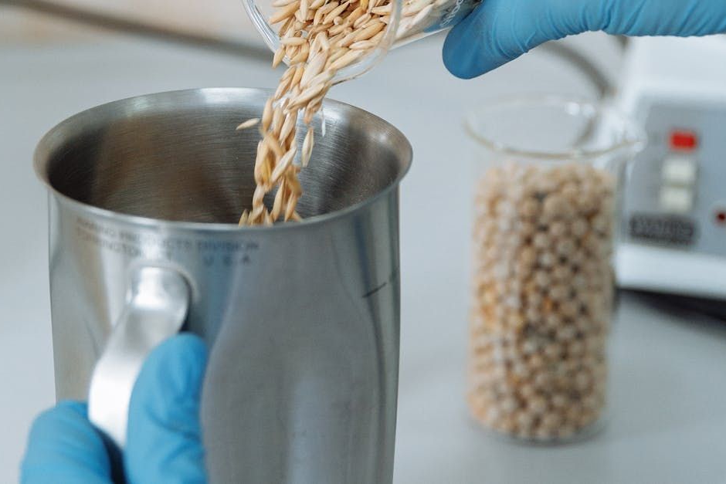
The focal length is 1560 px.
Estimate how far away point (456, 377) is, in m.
0.67
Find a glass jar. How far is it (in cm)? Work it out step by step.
Position in the image: (544, 263)
Edges: (535, 441), (552, 96)
Size in pixels = √((552 − 535)² + (441 − 96)²) = 345 px
True size ≈ 13.3 cm
Distance from the camera = focal length × true size ÷ size in pixels = 1560 × 13.3 ÷ 345 = 60.1 cm
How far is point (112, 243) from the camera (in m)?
0.42
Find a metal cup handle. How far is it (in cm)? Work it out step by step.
Position in the image: (135, 345)
Edges: (98, 427), (168, 269)
Size in pixels = √((168 − 98)² + (427 − 269)²) = 173 px
True size ≈ 4.7 cm
Distance from the camera = focal length × true size ÷ size in pixels = 1560 × 4.7 ÷ 173 = 42.4 cm
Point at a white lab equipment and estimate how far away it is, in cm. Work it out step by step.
Position in the image: (706, 169)
Edges: (706, 296), (707, 37)
Size in pixels = √((707 − 706)² + (296 − 37)²) = 259 px
True size ≈ 11.2 cm
Distance from the camera = focal length × true size ÷ size in pixels = 1560 × 11.2 ÷ 259 = 67.5 cm
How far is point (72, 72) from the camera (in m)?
0.91
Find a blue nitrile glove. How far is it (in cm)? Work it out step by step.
Position in the image: (147, 428)
Edges: (22, 482), (198, 393)
Size in pixels = √((198 − 22)² + (482 − 393)²) = 197 px
True size ≈ 5.4 cm
Distance from the camera = focal length × true size ÷ size in pixels = 1560 × 5.4 ÷ 197 = 42.8 cm
